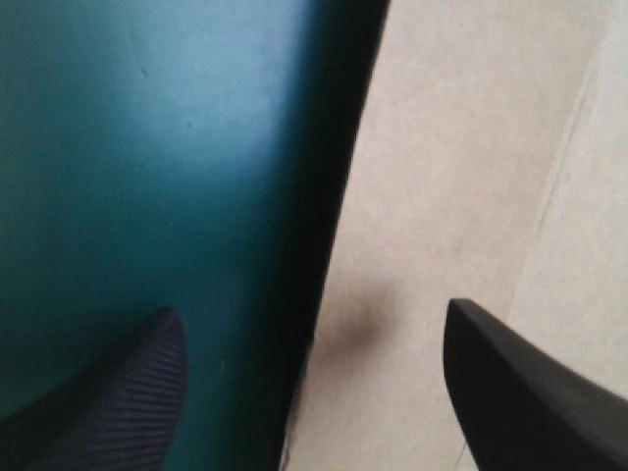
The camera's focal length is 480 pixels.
Q: How far off is the surface at (327, 242) from whoever took this picture?
A: 149 millimeters.
Q: Of the teal-green cover @ (147, 148) and the surface at (618, 355), which one is farther from the camera?
A: The surface at (618, 355).
Q: Determine whether the surface at (209, 386) or the surface at (68, 394) is closer to the camera.
A: The surface at (68, 394).
Q: For the surface at (590, 235) and the surface at (303, 59), whose distance to the camera is larger?
A: The surface at (590, 235).
